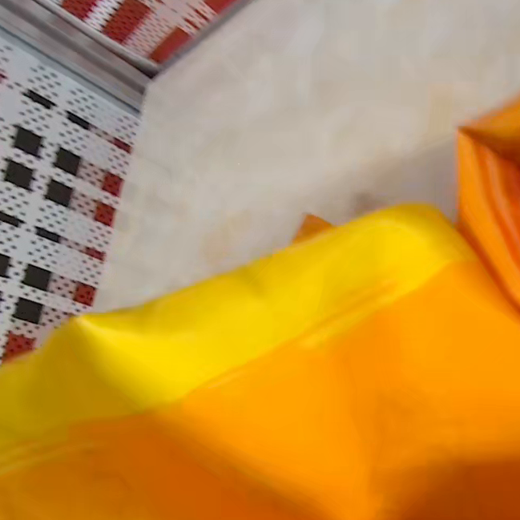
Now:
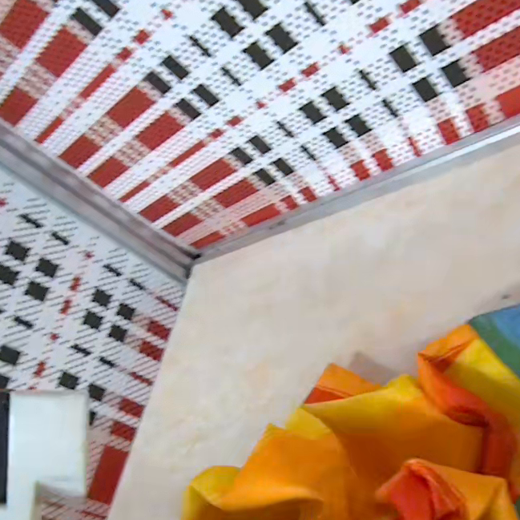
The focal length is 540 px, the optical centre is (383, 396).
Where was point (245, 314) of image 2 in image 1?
[205, 147]
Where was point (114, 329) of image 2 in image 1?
[52, 188]
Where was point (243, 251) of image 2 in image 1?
[204, 47]
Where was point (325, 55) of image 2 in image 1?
out of view
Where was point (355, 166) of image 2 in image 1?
out of view
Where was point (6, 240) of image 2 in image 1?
out of view
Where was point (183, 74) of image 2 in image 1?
out of view
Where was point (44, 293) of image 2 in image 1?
out of view
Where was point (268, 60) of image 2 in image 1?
out of view
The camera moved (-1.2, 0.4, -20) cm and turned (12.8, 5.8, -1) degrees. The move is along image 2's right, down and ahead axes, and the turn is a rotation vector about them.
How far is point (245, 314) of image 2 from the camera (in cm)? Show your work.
Match in image 1: (205, 147)
Lens distortion: small, but non-square pixels can throw off triangulation
Estimated depth ≈ 59.5 cm
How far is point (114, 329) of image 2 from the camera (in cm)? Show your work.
Match in image 1: (52, 188)
Lens distortion: small, but non-square pixels can throw off triangulation
Estimated depth ≈ 72.1 cm
